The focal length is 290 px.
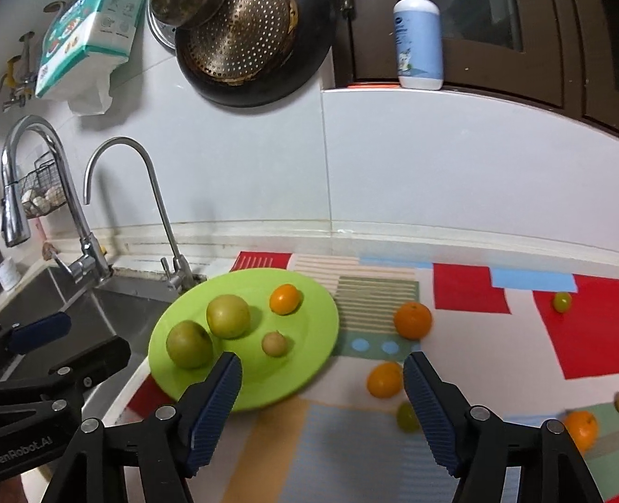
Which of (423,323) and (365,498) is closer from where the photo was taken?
(365,498)

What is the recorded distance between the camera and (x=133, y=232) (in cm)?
53.8

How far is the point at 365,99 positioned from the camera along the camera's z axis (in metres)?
0.31

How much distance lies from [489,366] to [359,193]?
0.885ft

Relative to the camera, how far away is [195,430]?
0.216 ft

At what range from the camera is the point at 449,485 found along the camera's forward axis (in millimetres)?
137

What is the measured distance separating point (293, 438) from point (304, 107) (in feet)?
1.21

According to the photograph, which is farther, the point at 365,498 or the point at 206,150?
the point at 206,150

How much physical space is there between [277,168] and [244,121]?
0.09 m

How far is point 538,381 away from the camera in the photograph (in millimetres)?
193

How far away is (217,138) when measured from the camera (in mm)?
390

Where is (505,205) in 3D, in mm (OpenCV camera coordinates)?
(266, -70, 321)

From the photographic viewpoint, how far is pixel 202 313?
13.22 inches

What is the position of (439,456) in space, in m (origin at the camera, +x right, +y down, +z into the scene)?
(0.039, 0.061, 0.062)

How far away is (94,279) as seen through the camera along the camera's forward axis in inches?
19.48

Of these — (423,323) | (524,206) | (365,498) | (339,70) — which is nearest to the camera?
(365,498)

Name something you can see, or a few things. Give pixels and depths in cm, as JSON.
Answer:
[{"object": "patterned mat", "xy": [418, 472], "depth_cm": 15.3}, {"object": "glossy lime-green plate", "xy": [313, 326], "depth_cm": 29.3}]

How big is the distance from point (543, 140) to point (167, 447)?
44.5 cm
